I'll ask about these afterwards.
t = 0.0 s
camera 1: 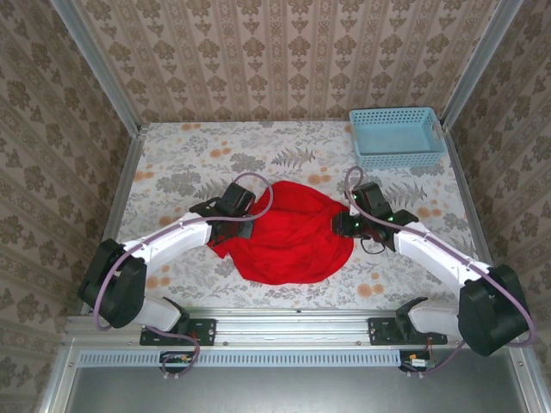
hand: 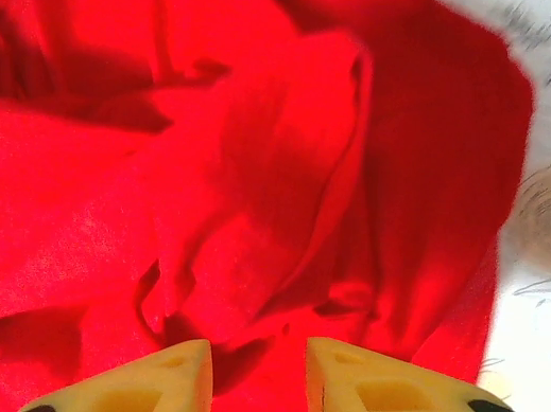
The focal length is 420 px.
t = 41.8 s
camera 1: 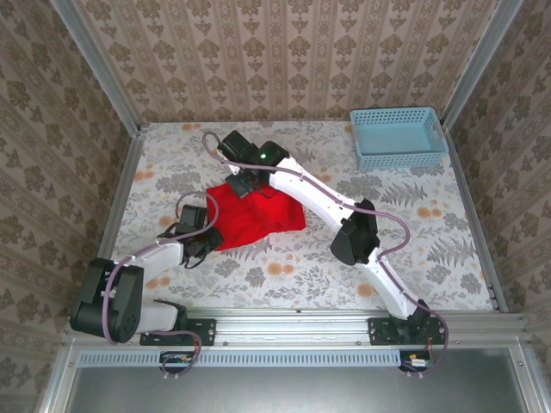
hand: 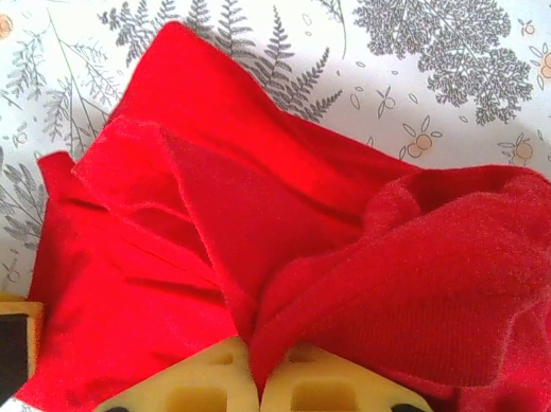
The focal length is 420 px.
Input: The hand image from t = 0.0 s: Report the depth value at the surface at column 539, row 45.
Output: about 6 inches
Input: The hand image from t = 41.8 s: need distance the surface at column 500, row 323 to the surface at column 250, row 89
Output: about 7 inches
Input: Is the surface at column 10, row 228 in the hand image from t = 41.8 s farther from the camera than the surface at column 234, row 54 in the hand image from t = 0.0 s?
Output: yes
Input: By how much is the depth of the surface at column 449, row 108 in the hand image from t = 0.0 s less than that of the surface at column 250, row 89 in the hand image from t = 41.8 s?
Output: 3 inches
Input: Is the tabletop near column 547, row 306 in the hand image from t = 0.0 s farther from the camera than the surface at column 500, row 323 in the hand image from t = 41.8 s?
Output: yes
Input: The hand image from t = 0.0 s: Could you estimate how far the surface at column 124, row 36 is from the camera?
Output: about 8 inches
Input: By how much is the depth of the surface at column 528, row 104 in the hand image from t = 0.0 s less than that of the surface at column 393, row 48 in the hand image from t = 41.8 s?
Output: 5 inches
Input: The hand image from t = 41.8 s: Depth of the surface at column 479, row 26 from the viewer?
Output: about 10 inches
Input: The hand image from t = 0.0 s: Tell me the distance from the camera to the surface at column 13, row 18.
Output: about 9 inches
